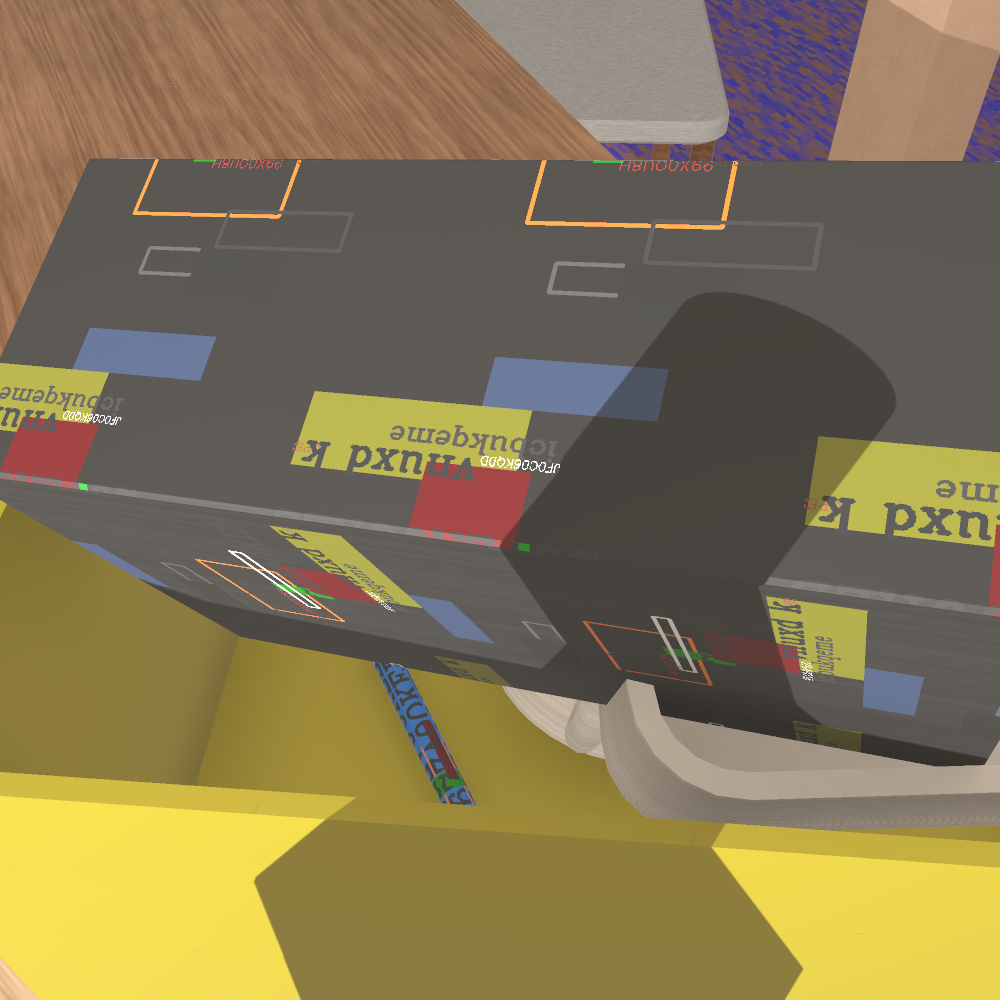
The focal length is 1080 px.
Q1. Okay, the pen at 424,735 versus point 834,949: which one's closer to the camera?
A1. point 834,949

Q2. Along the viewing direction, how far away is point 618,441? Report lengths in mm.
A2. ~151 mm

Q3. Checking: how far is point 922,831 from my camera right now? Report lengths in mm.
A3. ~357 mm

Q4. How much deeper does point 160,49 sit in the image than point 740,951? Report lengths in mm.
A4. ~532 mm

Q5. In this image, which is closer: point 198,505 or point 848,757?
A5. point 198,505

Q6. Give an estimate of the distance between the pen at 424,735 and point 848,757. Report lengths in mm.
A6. ~161 mm

